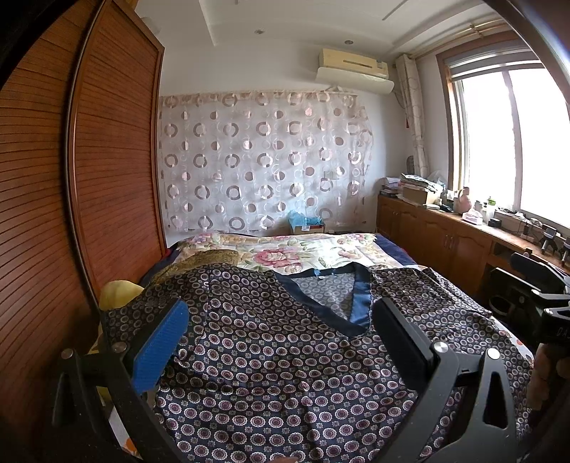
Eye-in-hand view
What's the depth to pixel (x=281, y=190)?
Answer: About 2.18 m.
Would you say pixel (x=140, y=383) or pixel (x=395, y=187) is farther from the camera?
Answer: Pixel (x=395, y=187).
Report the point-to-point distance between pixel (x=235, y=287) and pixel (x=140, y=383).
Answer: About 0.34 m.
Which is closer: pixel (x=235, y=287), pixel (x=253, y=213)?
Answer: Pixel (x=235, y=287).
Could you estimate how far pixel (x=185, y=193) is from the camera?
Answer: About 2.08 m.
